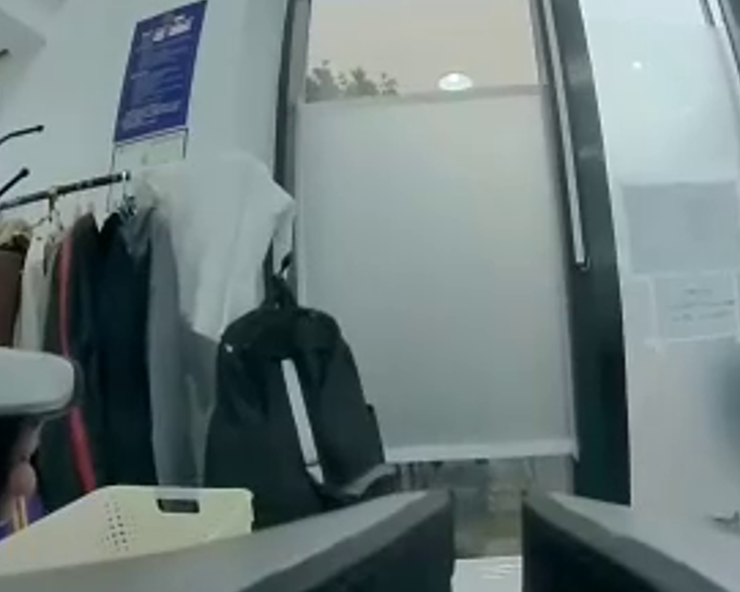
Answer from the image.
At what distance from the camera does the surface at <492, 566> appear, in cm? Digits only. 47.8
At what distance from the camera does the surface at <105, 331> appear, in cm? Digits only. 82.7
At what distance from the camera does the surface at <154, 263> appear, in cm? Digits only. 85.5
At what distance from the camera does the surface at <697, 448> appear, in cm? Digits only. 102.2
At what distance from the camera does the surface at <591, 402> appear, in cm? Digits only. 109.3
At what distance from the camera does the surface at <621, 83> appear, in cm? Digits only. 112.7
